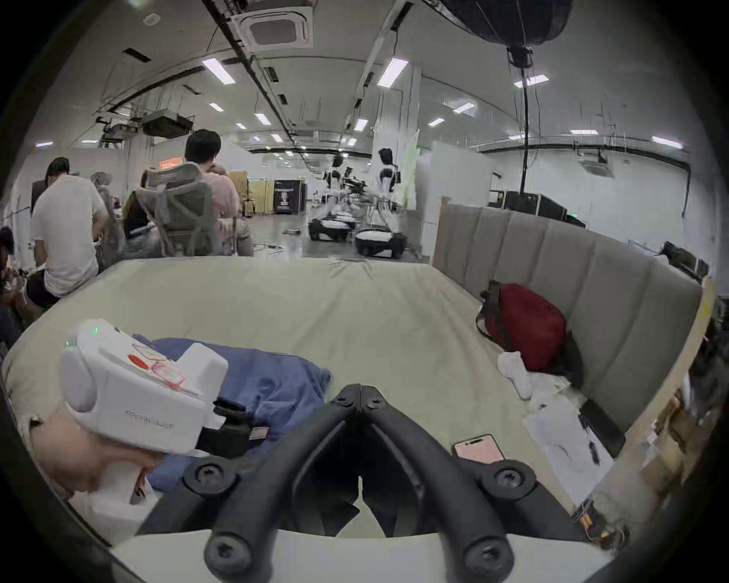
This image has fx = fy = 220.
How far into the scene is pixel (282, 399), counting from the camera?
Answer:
It's about 0.283m away.
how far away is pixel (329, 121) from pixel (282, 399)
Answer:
About 8.683m.
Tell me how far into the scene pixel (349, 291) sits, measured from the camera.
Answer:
I'd estimate 0.718m.
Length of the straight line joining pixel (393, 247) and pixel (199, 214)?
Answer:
About 2.362m apart.
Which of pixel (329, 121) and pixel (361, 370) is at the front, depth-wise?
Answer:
pixel (361, 370)
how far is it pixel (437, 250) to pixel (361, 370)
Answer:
The distance is about 0.844m.
